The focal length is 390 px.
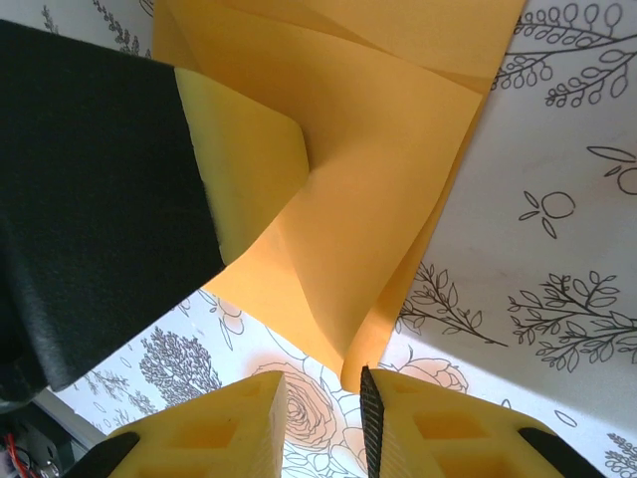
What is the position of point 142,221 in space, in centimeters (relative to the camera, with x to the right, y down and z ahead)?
(-2.9, -0.3, 6.3)

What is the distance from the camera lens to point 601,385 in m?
0.085

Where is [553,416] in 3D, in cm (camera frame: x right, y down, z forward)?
(5.6, 4.3, 9.3)

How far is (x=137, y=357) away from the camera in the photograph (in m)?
0.186

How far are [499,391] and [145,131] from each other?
0.326 feet

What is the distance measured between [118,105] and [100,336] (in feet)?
0.120

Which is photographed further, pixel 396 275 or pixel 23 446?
pixel 23 446

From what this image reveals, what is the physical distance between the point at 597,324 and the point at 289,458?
121 mm

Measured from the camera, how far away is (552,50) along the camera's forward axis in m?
0.070

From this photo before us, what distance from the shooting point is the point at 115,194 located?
6.1 cm

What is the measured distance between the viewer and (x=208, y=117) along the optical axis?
0.222 ft

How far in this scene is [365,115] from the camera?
0.300 feet

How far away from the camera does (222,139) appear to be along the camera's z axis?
7.0cm

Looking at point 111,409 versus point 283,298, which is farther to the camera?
point 111,409

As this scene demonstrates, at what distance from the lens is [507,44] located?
7.3 centimetres

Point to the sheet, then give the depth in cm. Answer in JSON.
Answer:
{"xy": [378, 168], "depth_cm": 9.4}

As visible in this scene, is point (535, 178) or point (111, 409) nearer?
point (535, 178)

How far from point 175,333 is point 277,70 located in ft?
0.381
